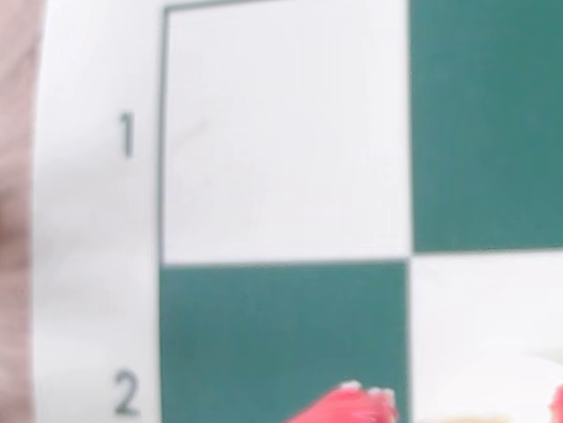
Q1. Work out how far the spot at pixel (64, 181) is from the camera's viewpoint. Give it in centimetres.
A1. 16.3

Q2. How far away does the spot at pixel (228, 79) sit from the point where this was shot, in centimetres?
A2. 15.2

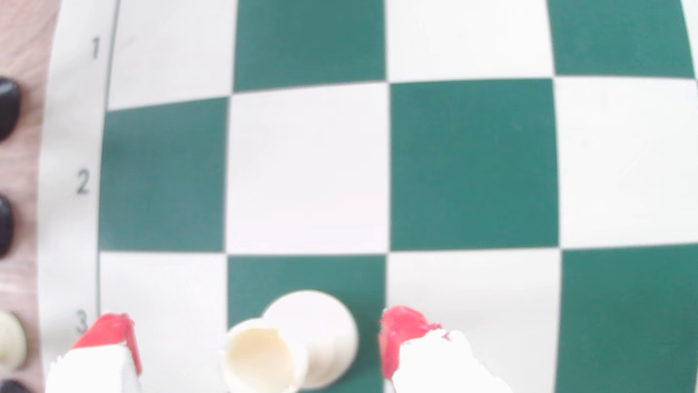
Q3. Work out how far the spot at pixel (365, 185) is from the camera's viewpoint. Give it in centimetres.
A3. 13.2

Q4. How far away does the spot at pixel (235, 142) sit from the point where this was shot, in centimetres?
A4. 13.9

